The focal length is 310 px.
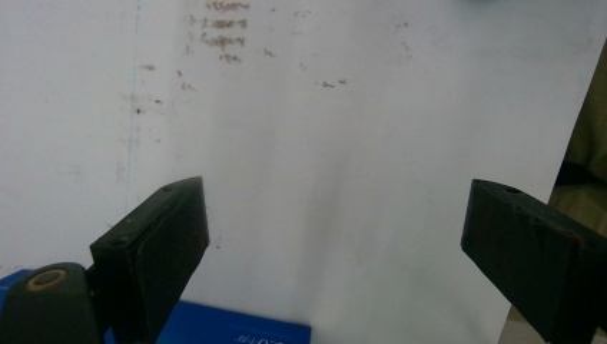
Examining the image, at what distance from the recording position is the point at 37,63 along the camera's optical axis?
22.4 cm

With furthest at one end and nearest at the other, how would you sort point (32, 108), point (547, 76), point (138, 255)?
point (32, 108)
point (547, 76)
point (138, 255)

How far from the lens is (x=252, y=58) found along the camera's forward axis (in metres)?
0.209

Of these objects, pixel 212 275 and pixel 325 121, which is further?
pixel 212 275

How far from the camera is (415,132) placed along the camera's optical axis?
0.209 meters

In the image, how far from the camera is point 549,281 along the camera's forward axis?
6.3 cm

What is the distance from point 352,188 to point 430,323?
120 mm

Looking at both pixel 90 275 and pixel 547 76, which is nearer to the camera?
pixel 90 275

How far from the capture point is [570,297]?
0.060m

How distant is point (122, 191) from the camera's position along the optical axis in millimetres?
236

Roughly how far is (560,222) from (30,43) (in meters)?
0.312

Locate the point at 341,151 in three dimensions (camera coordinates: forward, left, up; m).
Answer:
(0.215, -0.026, 0.015)

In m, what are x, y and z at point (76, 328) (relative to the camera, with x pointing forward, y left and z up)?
(0.049, 0.036, -0.025)

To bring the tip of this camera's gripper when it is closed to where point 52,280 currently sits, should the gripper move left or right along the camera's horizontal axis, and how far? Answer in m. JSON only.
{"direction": "left", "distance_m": 0.057}

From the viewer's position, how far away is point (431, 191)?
21.5cm

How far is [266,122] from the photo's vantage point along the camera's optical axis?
0.216 metres

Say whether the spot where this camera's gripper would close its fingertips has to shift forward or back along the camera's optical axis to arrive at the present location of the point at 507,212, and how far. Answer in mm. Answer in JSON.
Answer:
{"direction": "back", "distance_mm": 39}

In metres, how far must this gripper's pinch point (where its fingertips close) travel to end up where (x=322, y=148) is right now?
0.106

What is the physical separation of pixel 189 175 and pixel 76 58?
11.5 cm

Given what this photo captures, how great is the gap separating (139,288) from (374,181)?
0.582ft

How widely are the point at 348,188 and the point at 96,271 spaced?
17.5 cm

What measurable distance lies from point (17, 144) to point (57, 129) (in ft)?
0.120

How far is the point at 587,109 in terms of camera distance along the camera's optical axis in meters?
0.282

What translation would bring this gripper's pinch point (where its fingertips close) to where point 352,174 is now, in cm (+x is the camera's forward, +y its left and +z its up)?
(10.4, -2.5, 0.6)

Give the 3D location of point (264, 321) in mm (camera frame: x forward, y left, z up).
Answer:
(240, 31, -116)

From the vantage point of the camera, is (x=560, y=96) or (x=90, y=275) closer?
(x=90, y=275)

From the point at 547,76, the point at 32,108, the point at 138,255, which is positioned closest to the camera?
the point at 138,255
